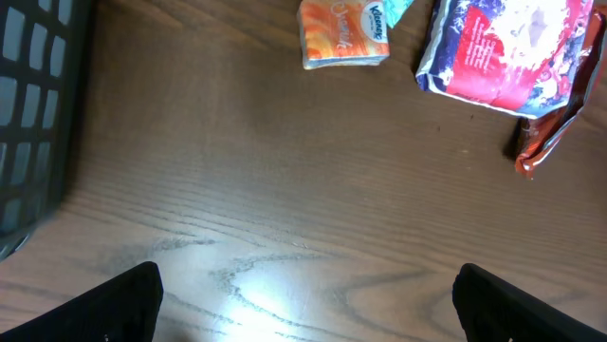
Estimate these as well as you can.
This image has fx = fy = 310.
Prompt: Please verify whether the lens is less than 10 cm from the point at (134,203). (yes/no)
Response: no

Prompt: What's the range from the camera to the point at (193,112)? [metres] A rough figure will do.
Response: The point at (193,112) appears at a camera distance of 0.27 m.

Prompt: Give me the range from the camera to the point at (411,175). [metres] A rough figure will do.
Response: The distance from the camera to the point at (411,175) is 0.31 m.

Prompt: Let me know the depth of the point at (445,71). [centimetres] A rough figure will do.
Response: The distance from the camera to the point at (445,71) is 25 cm.

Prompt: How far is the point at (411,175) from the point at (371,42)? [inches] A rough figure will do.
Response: The real-world distance between the point at (411,175) and the point at (371,42) is approximately 5 in.

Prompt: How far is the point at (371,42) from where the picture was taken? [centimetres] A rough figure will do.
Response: The camera is separated from the point at (371,42) by 26 cm.

